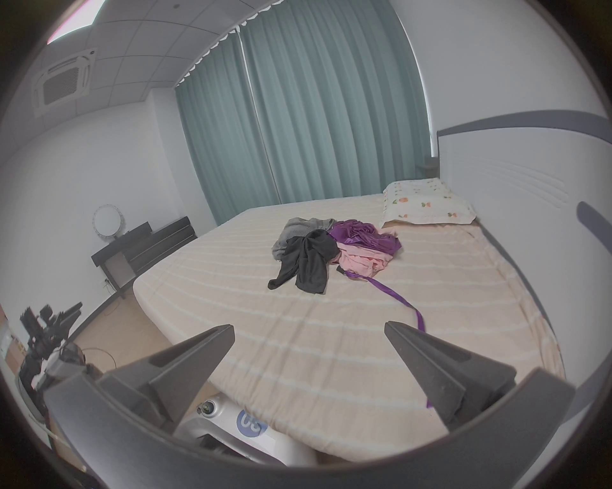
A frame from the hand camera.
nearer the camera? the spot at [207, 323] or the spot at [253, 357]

the spot at [253, 357]

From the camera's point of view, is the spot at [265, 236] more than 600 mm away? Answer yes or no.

yes

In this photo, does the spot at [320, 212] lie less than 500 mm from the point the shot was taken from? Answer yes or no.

no

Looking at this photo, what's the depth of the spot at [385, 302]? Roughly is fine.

381 mm

